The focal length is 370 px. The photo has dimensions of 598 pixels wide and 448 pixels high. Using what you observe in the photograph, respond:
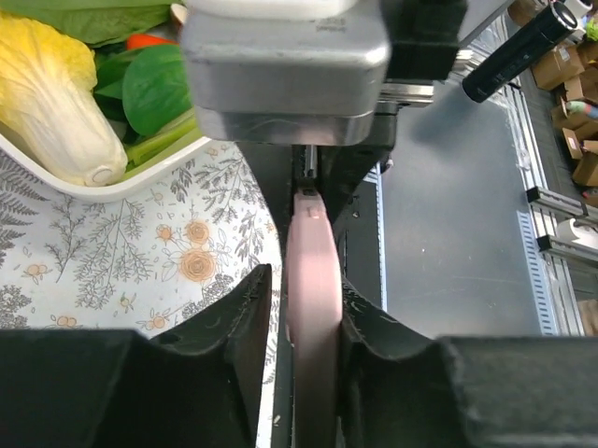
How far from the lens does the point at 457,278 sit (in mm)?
601

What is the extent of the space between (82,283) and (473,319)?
0.554 meters

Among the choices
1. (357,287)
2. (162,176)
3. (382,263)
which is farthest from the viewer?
(382,263)

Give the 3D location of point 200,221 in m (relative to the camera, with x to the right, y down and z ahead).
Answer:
(-0.125, -0.007, 0.458)

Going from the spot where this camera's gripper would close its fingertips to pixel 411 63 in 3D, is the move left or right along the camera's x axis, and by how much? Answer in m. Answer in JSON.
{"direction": "right", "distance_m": 0.039}

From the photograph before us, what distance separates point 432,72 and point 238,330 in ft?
0.344

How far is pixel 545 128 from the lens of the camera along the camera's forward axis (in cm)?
261.7

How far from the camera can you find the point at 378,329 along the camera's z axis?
83 mm

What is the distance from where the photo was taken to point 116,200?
0.415 metres

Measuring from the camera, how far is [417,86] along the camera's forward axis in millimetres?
130

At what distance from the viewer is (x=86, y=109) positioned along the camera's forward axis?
1.169 ft

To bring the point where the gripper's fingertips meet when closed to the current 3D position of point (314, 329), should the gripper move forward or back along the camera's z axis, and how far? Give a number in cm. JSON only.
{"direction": "back", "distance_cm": 5.5}

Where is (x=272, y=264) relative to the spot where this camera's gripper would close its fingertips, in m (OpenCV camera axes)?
(-0.035, 0.029, 0.328)

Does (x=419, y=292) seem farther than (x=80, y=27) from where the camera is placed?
Yes

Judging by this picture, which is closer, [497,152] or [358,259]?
[358,259]

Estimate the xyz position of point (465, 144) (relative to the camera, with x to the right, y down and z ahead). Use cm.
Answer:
(33.9, -17.1, 74.3)

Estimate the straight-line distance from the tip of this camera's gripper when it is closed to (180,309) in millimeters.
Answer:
304

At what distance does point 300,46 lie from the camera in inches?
2.86

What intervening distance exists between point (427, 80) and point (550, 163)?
289.9cm

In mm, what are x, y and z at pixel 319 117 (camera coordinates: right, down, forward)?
(4, -26, 86)

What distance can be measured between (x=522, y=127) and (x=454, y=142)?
0.266 meters

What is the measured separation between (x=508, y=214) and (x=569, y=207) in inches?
7.49

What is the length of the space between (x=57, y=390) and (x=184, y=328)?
0.053m

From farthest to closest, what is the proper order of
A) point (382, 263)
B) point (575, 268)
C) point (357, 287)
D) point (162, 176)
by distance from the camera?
point (575, 268), point (382, 263), point (357, 287), point (162, 176)

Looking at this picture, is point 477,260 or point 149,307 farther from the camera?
point 477,260

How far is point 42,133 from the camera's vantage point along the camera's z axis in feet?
1.095

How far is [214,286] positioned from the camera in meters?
0.436
